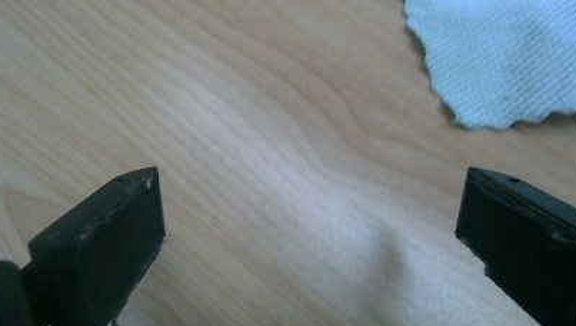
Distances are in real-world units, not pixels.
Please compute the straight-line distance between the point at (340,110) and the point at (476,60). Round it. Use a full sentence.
Measured point to point, the point at (340,110) and the point at (476,60) are 0.08m apart.
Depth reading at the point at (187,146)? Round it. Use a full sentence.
The camera sees the point at (187,146) at a depth of 0.14m.
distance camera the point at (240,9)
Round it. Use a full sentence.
The distance from the camera to the point at (240,9) comes out to 0.17m.
